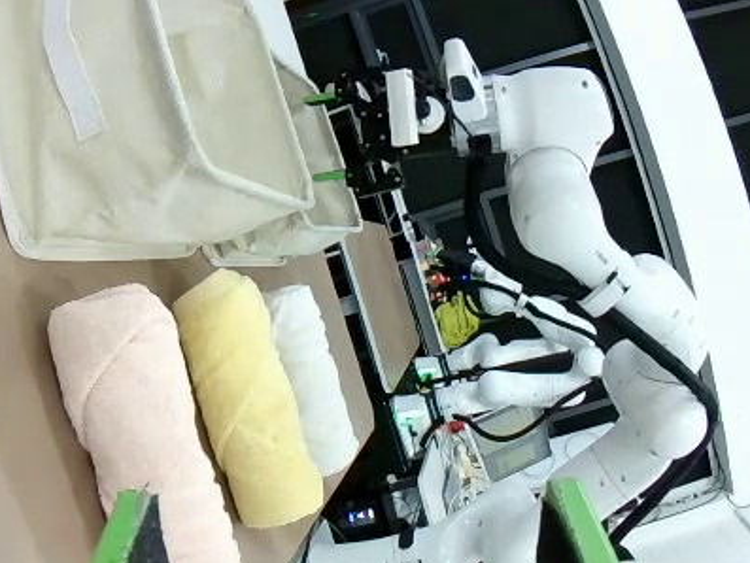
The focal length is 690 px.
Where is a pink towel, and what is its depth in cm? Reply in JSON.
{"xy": [146, 414], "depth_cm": 37.6}
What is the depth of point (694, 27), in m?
3.545
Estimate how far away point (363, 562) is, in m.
1.070
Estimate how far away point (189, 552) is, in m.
0.386
